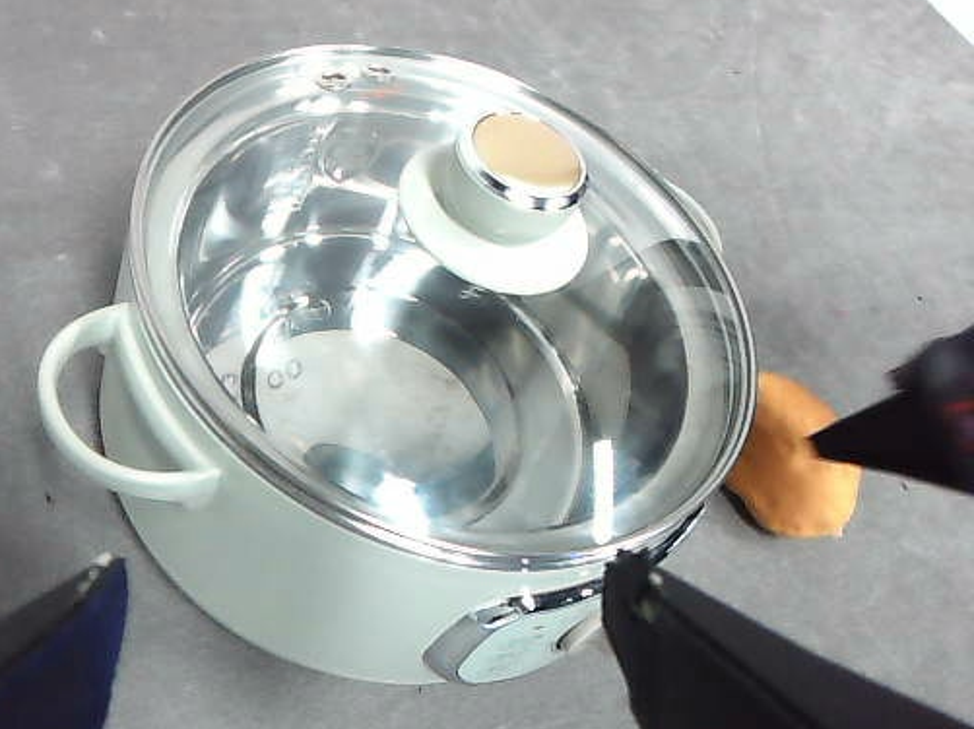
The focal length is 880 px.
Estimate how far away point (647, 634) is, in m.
0.116
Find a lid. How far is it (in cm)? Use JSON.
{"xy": [317, 326], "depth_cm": 43.8}
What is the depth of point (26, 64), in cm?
52.3
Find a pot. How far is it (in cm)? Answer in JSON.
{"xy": [237, 539], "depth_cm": 29.3}
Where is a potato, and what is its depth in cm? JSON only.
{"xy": [792, 462], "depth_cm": 45.0}
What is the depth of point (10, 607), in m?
0.355
